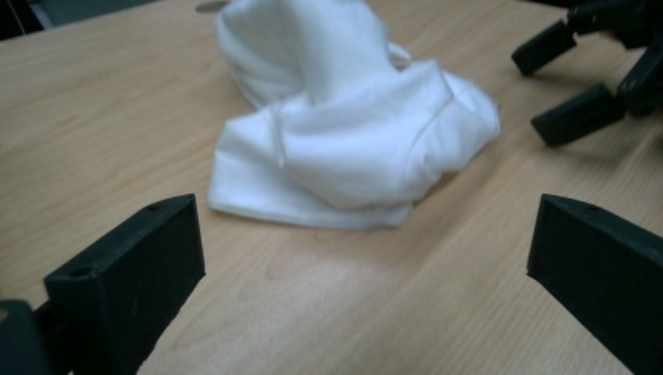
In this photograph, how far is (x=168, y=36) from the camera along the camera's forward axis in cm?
37.3

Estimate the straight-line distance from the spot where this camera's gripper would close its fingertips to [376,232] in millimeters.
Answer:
62

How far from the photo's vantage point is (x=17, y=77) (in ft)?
1.031

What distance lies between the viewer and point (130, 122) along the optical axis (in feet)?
0.831

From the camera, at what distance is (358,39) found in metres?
0.173

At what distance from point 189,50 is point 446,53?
0.829ft

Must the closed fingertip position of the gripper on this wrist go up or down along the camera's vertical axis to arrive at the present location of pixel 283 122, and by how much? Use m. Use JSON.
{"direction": "up", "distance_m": 0.039}

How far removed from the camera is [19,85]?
30.4 centimetres

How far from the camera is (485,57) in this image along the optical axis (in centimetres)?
30.6

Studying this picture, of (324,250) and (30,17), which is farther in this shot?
(30,17)

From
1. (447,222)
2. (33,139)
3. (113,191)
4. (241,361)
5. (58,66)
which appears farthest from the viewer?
(58,66)

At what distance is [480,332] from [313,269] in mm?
74

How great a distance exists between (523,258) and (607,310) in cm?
9.3

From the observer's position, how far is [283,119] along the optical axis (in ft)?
0.538

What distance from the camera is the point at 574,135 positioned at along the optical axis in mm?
195

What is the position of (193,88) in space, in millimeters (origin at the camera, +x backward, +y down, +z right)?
(-287, -85, -118)

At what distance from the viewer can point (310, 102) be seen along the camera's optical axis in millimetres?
178

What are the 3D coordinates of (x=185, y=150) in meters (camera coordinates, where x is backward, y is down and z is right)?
(-0.226, -0.025, -0.098)

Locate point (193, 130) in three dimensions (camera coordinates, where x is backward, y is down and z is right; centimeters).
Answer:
(-24.2, -4.1, -9.9)

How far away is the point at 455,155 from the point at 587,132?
0.294ft

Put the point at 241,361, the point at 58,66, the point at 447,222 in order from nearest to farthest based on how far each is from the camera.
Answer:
the point at 241,361, the point at 447,222, the point at 58,66

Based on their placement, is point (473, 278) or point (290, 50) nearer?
point (473, 278)

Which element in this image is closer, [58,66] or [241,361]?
[241,361]

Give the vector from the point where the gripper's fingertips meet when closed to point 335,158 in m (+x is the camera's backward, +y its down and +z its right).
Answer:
(-0.042, -0.021, -0.008)

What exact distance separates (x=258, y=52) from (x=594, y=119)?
0.675 ft

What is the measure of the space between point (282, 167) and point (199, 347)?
0.084 metres

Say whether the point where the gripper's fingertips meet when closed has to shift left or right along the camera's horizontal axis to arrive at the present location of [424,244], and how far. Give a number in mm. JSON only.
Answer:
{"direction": "right", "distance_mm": 36}
